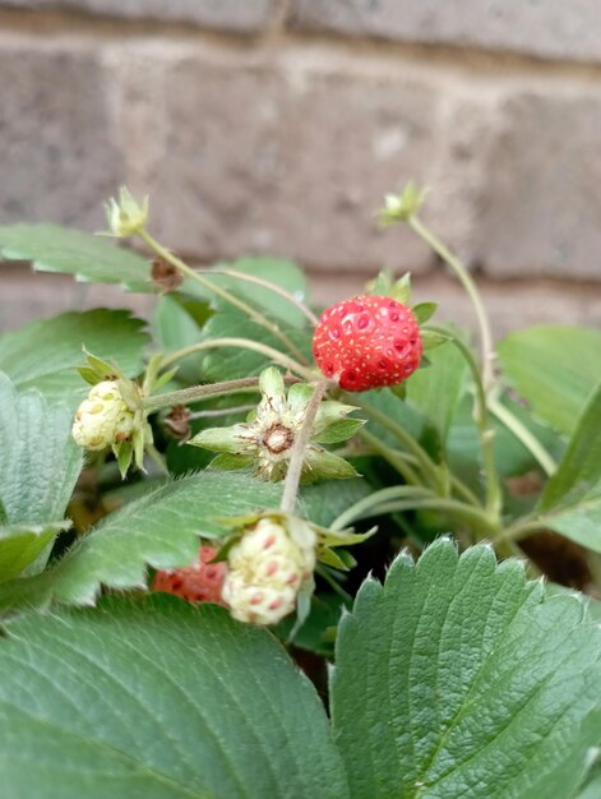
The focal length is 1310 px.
Is the camera more than 10 centimetres away from the unripe white strawberry near x=269, y=569? Yes or no? yes
quick q: the plant stalk near x=470, y=292 farther from cam than the ripe red strawberry near x=368, y=342? Yes or no? yes
What's the camera depth reading for the spot at x=264, y=442 (cm)? 18.1 centimetres
